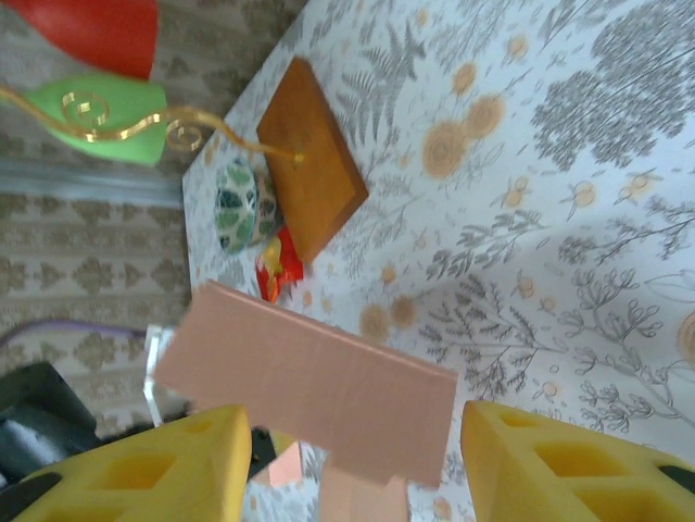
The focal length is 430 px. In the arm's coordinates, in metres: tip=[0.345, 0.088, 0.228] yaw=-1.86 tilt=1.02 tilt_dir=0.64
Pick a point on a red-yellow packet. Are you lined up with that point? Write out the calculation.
Red-yellow packet: pixel (277, 266)
Where the gripper would land, going straight down: (670, 347)
Error right in the image: about -0.372 m
Error up in the image: about 0.071 m
Image right, in the arm's axes = (cos(yaw), sin(yaw)) = (cos(-1.86), sin(-1.86)) = (-0.285, -0.958)
Image up, in the arm's axes = (-sin(yaw), cos(yaw)) = (0.958, -0.285)
Move = error right * image right + error up * image up = -0.372 * (-0.285, -0.958) + 0.071 * (0.958, -0.285) = (0.174, 0.336) m
Target = tip + move = (0.345, 0.088) + (0.174, 0.336) = (0.519, 0.424) m
Length of the move = sqrt(0.174^2 + 0.336^2) = 0.378 m
Lined up (within 0.02 m)? 0.378 >= 0.02, so no
